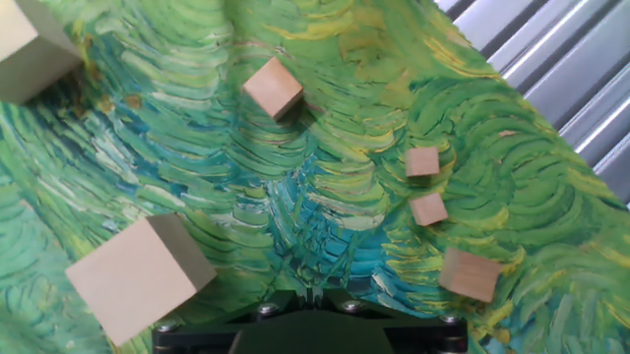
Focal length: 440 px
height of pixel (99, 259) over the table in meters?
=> 0.056
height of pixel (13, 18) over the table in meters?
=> 0.059
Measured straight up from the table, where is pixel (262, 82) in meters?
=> 0.029
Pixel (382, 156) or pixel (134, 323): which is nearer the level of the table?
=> pixel (382, 156)
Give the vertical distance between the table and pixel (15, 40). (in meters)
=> 0.058
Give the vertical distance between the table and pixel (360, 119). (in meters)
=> 0.000
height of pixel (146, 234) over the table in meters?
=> 0.057
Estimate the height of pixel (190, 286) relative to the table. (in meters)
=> 0.056
